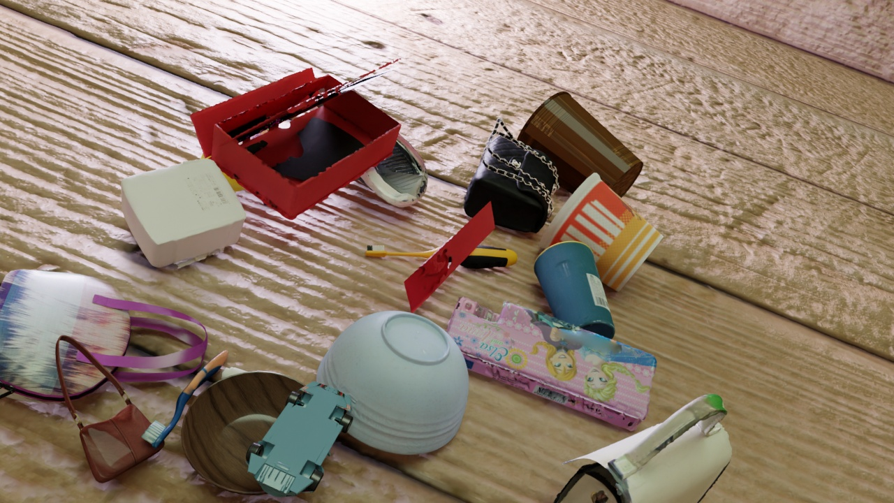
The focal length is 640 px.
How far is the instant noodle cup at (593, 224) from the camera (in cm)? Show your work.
Edge pixels: (561, 206), (638, 269)
Real span ≈ 13.3 cm
Span in the image = sqrt((638 - 561)^2 + (269 - 206)^2) = 99 px
Distance = focal length * real span / span in the image = 640 * 13.3 / 99 = 86.0 cm
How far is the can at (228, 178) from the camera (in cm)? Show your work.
Edge pixels: (200, 157), (266, 144)
Real span ≈ 8.7 cm
Span in the image = sqrt((266 - 200)^2 + (157 - 144)^2) = 67 px
Distance = focal length * real span / span in the image = 640 * 8.7 / 67 = 83.1 cm
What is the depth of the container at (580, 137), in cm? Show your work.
Edge pixels: (534, 111), (623, 195)
Real span ≈ 19.6 cm
Span in the image = sqrt((623 - 534)^2 + (195 - 111)^2) = 122 px
Distance = focal length * real span / span in the image = 640 * 19.6 / 122 = 102.8 cm
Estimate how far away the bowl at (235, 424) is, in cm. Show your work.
Edge pixels: (262, 370), (219, 487)
Real span ≈ 10.5 cm
Span in the image = sqrt((262 - 219)^2 + (487 - 370)^2) = 125 px
Distance = focal length * real span / span in the image = 640 * 10.5 / 125 = 53.8 cm
